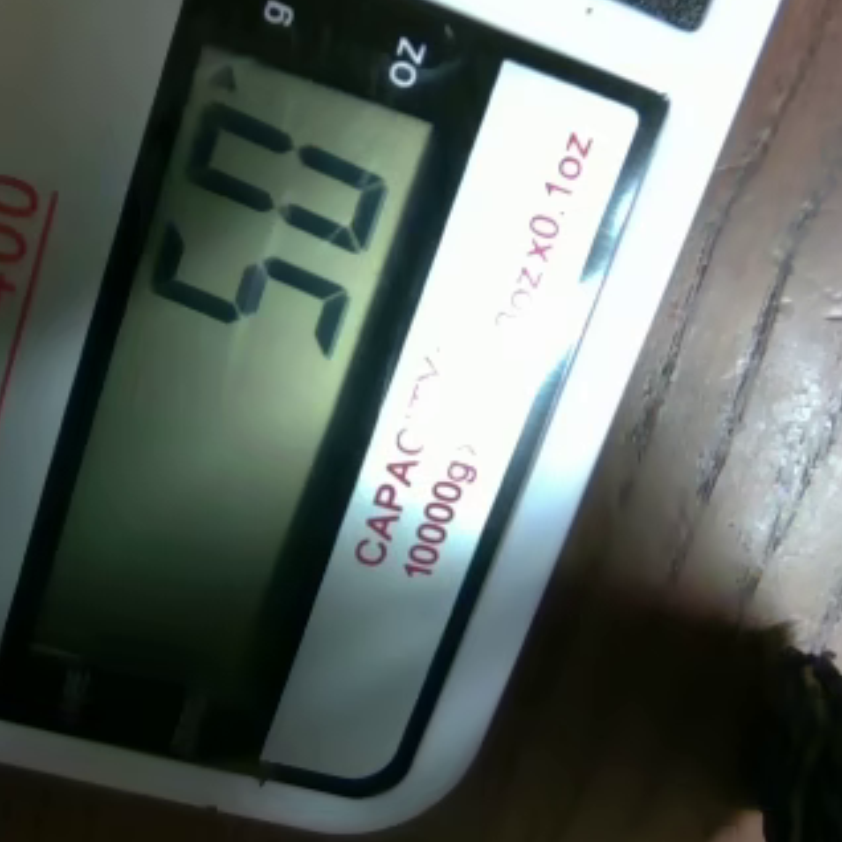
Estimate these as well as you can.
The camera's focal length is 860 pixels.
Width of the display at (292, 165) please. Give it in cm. About 1.9 cm.
